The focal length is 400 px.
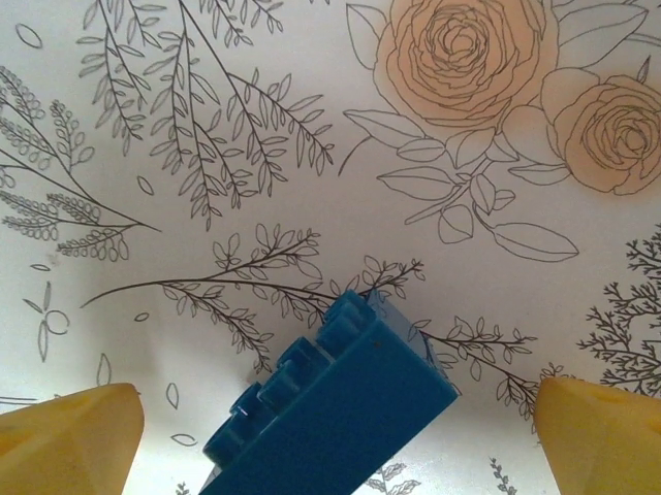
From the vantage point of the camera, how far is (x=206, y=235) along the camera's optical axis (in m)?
0.101

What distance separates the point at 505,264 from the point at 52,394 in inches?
4.86

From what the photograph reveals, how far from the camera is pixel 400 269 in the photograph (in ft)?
0.323

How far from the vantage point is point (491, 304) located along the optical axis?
0.320 ft

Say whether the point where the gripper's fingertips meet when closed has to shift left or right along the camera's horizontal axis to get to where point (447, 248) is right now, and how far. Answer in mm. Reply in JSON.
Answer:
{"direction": "right", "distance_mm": 26}

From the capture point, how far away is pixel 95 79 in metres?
0.100

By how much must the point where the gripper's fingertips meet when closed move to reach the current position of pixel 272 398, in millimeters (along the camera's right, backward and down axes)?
(-12, 20, -8)

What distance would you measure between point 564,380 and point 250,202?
0.270 ft

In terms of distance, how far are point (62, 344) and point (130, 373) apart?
2.0 cm

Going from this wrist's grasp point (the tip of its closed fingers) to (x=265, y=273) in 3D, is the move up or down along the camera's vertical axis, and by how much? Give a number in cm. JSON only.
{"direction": "up", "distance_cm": 2.9}

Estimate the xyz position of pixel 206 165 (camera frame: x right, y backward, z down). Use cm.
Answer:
(-3.2, -10.0, -2.0)

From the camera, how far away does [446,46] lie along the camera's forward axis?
0.307ft

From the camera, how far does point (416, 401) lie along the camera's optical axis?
0.224 feet

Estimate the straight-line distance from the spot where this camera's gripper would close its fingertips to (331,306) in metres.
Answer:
0.022

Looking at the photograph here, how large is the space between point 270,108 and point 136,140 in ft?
0.114

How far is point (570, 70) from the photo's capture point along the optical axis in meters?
0.092

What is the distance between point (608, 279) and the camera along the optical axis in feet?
0.312

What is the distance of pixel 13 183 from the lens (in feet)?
0.341

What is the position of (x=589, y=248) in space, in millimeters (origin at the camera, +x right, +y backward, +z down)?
(61, -95, 0)

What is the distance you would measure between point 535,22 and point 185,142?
0.088 meters

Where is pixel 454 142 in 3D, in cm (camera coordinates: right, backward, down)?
(2.9, -9.5, -2.5)

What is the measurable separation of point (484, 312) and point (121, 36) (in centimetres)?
11.3
